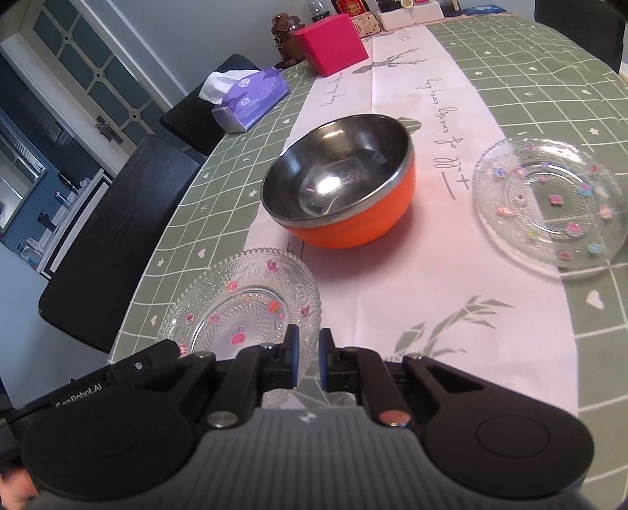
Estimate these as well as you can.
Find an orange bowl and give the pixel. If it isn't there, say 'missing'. column 342, row 184
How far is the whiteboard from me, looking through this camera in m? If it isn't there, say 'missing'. missing
